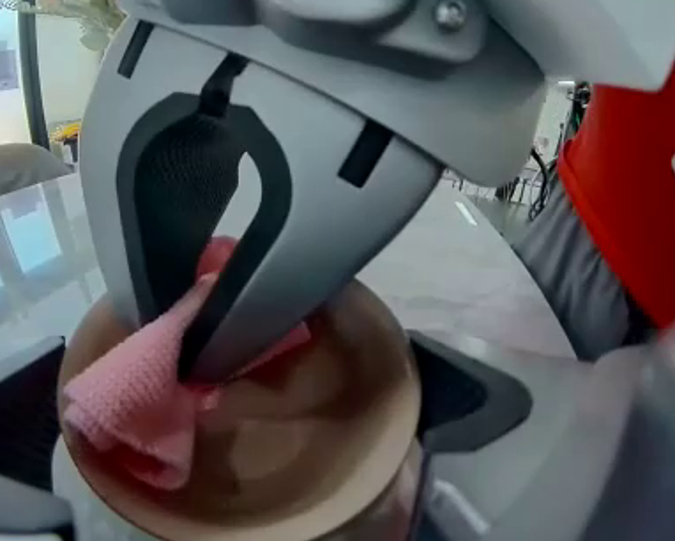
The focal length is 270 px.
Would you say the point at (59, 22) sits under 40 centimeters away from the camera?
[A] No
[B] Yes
A
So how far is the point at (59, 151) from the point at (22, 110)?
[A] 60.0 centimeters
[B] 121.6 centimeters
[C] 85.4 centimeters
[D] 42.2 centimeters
A
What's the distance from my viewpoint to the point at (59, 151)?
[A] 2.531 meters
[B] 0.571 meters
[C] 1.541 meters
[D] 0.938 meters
C
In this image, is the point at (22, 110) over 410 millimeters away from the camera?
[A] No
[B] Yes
B
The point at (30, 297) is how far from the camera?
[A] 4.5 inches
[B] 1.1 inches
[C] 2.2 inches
A
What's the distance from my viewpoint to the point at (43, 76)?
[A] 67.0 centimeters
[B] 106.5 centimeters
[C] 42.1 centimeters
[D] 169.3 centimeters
B
